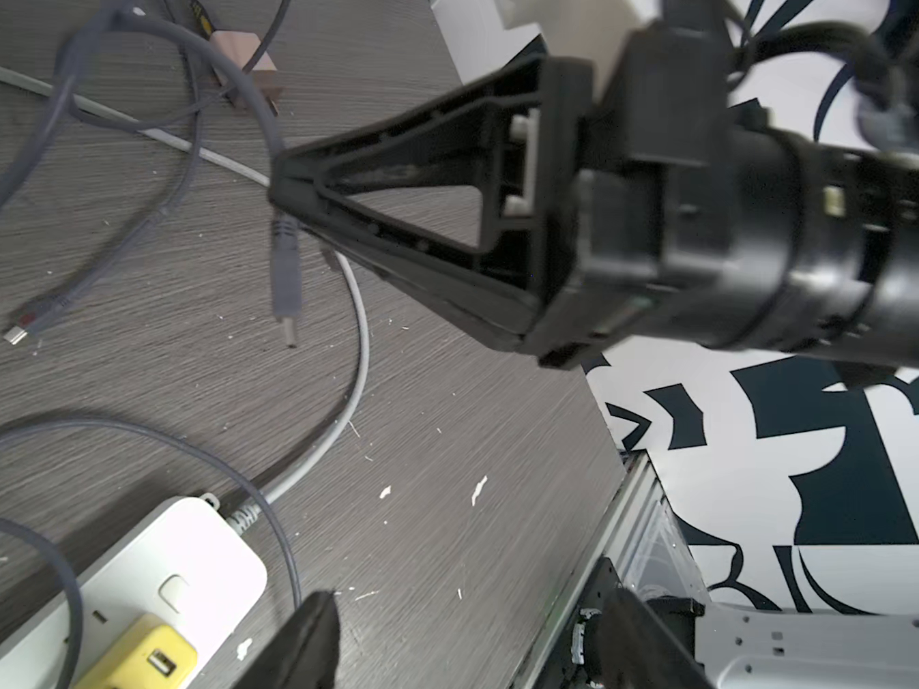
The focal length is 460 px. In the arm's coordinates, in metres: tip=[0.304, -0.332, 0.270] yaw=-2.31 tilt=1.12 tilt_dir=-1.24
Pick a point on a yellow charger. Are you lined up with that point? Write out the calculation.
Yellow charger: at (147, 663)
Spot straight below the gripper: (169, 603)
Gap right in the picture ≈ -0.014 m
Gap up in the picture ≈ -0.020 m
Picture right, in the arm's axes = (cos(yaw), sin(yaw)) = (cos(-2.31), sin(-2.31)) = (-0.674, -0.739)
Picture up, in the arm's axes = (-sin(yaw), cos(yaw)) = (0.739, -0.674)
Move = gap right × picture right + gap up × picture up = -0.014 × (-0.674, -0.739) + (-0.020) × (0.739, -0.674) = (-0.005, 0.024) m
New position = tip + move = (0.304, -0.332) + (-0.005, 0.024) = (0.299, -0.308) m
Length of the move = √((-0.005)² + 0.024²) = 0.025 m
Lined up (within 0.02 m)? 0.025 ≥ 0.02, so no
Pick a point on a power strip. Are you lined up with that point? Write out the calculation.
Power strip: at (183, 569)
Spot straight below the gripper: (169, 603)
Gap right in the picture ≈ 0.004 m
Gap up in the picture ≈ 0.015 m
Picture right, in the arm's axes = (cos(yaw), sin(yaw)) = (cos(-2.31), sin(-2.31)) = (-0.674, -0.739)
Picture up, in the arm's axes = (-sin(yaw), cos(yaw)) = (0.739, -0.674)
Move = gap right × picture right + gap up × picture up = 0.004 × (-0.674, -0.739) + 0.015 × (0.739, -0.674) = (0.008, -0.013) m
New position = tip + move = (0.304, -0.332) + (0.008, -0.013) = (0.312, -0.345) m
Length of the move = √(0.008² + (-0.013)²) = 0.015 m
Lined up (within 0.02 m)? 0.015 < 0.02, so yes
